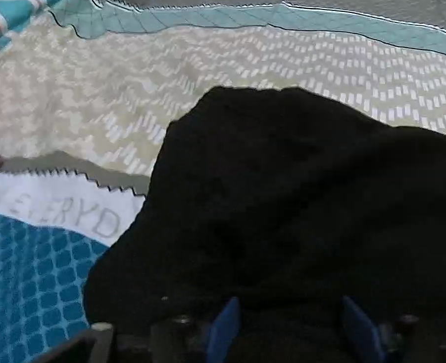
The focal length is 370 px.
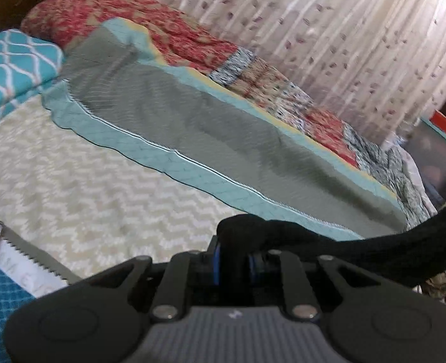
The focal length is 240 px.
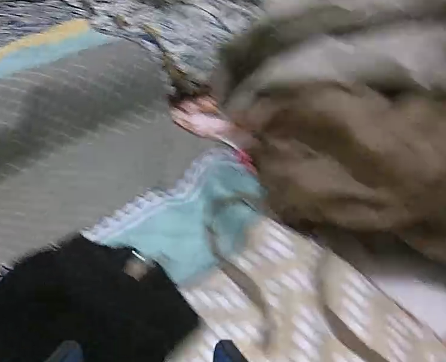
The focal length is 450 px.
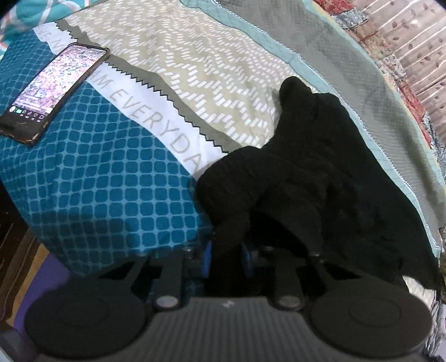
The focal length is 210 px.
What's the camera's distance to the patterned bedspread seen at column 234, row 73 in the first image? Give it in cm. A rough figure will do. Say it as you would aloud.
Thirty-two centimetres

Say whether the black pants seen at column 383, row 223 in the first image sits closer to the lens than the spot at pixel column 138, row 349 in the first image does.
No

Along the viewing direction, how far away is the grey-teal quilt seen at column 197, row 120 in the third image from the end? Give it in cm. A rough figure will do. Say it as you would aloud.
Sixty-two centimetres

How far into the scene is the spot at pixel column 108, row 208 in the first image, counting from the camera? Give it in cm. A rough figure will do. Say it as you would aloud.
Twenty-two centimetres

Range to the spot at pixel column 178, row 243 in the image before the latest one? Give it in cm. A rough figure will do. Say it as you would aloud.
Twenty-seven centimetres

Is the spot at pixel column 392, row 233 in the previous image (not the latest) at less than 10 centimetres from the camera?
No

